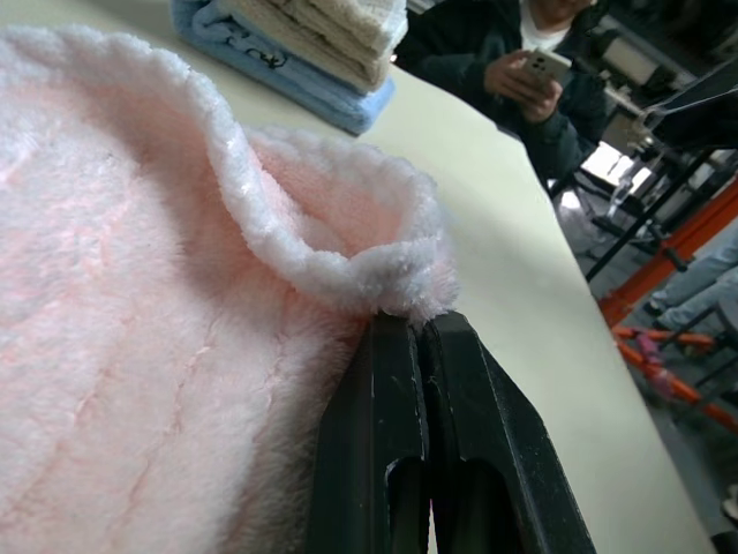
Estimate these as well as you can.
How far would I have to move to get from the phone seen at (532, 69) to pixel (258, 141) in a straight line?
917 mm
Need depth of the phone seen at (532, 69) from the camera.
879 mm
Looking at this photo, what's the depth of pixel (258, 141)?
116 mm
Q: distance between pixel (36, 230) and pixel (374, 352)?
69 mm
